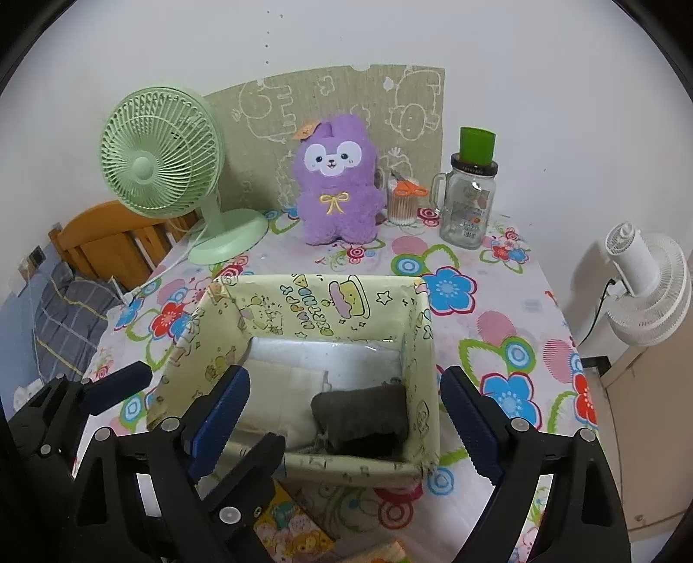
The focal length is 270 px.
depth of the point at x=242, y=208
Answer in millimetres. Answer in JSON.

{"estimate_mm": 519}

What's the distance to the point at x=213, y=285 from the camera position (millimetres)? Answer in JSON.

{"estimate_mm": 231}

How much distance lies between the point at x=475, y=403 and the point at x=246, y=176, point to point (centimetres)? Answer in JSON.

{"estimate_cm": 56.3}

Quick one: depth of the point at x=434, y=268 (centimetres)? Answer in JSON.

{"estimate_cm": 36.5}

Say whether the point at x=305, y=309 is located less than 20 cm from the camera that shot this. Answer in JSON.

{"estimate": false}

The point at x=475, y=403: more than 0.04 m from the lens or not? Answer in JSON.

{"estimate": true}

